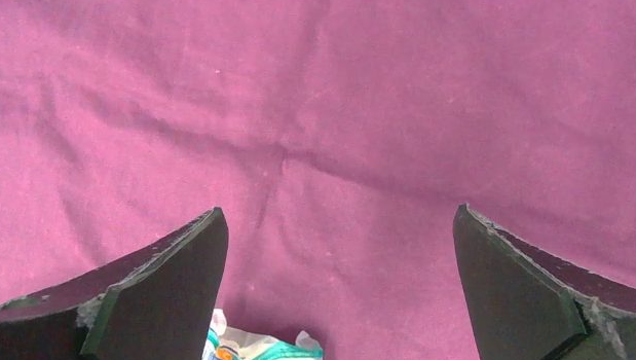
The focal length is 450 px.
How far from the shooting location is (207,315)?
12.9 centimetres

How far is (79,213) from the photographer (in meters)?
0.260

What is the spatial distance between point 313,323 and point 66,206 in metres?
0.155

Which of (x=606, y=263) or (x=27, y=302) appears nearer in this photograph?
(x=27, y=302)

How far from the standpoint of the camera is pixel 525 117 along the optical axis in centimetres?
23.2

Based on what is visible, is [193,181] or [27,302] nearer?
[27,302]

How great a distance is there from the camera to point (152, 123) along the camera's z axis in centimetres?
25.3

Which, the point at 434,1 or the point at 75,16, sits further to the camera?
the point at 75,16

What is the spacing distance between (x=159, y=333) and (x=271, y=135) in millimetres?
159

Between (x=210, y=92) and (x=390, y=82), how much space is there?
0.327 feet

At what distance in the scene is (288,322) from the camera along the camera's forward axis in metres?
0.250

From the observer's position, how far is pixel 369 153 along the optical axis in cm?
24.1

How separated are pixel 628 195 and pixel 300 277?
183 mm

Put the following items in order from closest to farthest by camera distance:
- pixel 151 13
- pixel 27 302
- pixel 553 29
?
pixel 27 302 < pixel 553 29 < pixel 151 13

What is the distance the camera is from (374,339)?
246 millimetres

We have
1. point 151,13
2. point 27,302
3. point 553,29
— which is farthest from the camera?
point 151,13

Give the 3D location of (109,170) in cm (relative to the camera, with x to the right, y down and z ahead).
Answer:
(-11.7, -0.6, 25.7)

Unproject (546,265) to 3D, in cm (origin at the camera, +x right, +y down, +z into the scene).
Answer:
(4.9, 1.8, 9.2)

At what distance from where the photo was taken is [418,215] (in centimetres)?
24.0

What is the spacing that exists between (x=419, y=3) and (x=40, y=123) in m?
0.223

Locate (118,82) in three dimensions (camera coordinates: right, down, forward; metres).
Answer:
(-0.111, -0.055, 0.254)

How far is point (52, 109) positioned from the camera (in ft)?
0.848
